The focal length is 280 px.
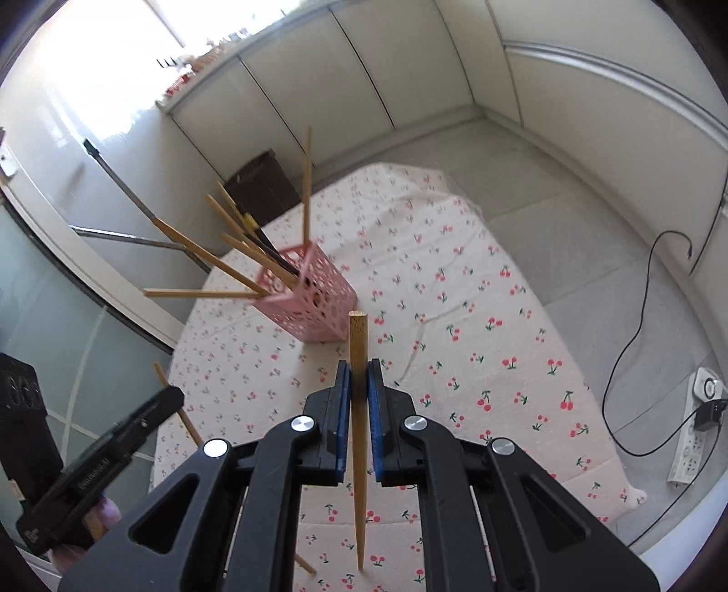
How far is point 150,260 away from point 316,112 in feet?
2.796

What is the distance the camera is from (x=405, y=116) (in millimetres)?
1018

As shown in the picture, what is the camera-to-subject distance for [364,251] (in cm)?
39.2

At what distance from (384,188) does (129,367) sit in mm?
610

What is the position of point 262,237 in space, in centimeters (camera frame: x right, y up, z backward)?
(-11.1, 7.2, -30.3)

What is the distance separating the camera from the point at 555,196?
0.606 m

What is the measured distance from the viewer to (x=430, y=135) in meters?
1.087

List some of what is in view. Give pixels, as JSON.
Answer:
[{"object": "power strip", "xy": [694, 428]}]

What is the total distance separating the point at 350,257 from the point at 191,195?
2.909 feet

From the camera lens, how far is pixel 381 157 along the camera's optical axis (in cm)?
113.4

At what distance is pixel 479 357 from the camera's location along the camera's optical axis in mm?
241

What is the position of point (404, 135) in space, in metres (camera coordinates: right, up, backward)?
(0.205, 0.744, -1.090)

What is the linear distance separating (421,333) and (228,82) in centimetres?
120.0

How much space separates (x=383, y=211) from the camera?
419 mm

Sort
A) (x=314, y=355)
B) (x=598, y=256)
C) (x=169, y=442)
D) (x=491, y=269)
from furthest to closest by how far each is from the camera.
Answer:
1. (x=598, y=256)
2. (x=169, y=442)
3. (x=314, y=355)
4. (x=491, y=269)

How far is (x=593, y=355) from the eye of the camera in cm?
37.8

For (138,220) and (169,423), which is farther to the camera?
(138,220)

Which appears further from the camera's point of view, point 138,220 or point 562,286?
point 138,220
